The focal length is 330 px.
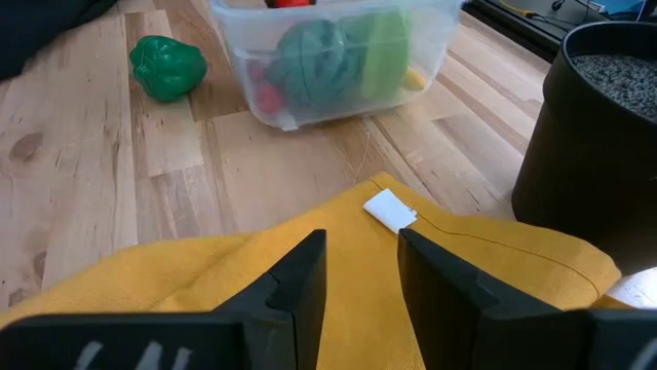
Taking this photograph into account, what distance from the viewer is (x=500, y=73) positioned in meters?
0.34

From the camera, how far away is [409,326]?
0.16 m

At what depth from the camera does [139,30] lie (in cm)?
35.3

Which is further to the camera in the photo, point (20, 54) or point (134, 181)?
point (20, 54)

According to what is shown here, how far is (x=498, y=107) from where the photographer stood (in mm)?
300

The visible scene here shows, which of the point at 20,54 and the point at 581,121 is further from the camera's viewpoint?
the point at 20,54

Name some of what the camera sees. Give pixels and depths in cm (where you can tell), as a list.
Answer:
- small white tag [390,210]: 18.8 cm
- yellow cloth [339,261]: 17.4 cm
- wooden worktop [92,185]: 20.9 cm
- dark pot [594,134]: 13.8 cm
- green toy pepper [167,67]: 24.7 cm
- clear tupperware [334,57]

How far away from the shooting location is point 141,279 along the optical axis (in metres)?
0.15

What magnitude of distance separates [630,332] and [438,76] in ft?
1.07

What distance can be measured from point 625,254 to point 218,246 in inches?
7.92

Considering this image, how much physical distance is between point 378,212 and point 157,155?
0.510 feet

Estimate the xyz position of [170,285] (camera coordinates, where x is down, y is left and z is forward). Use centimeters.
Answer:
(4.5, 7.5, 15.5)

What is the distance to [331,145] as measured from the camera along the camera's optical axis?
24.9 cm

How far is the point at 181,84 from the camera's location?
25.8cm

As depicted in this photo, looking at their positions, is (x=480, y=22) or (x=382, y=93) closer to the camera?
(x=382, y=93)

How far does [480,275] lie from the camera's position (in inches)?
2.85

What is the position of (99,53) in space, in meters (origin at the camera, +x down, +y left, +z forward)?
(-0.125, 0.220, 0.315)

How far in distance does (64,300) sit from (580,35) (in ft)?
0.92
